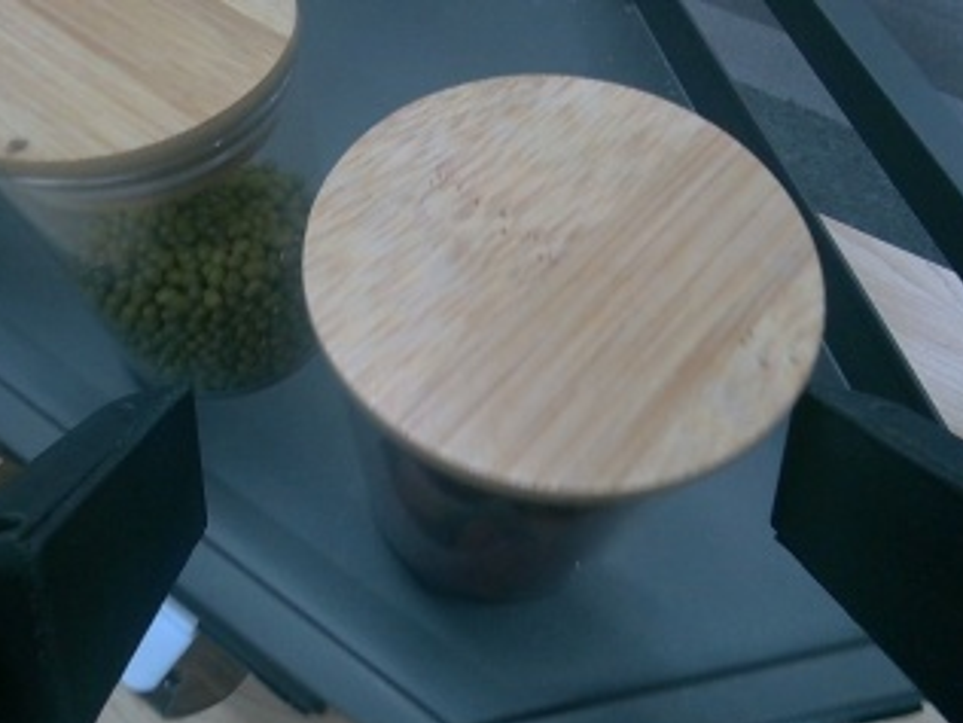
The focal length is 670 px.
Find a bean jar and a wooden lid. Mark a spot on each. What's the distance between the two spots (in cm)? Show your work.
Bean jar: at (102, 99), depth ~ 9.8 cm
Wooden lid: at (559, 263), depth ~ 8.3 cm
Offset in the image plane ~ 7.0 cm
Depth offset = 9.8 - 8.3 = 1.5 cm
Distance = sqrt(offset in the image plane**2 + depth offset**2) = sqrt(7.0**2 + 1.5**2) = 7.2 cm
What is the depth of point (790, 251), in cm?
8.3
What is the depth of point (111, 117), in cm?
9.6
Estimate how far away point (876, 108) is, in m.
0.14
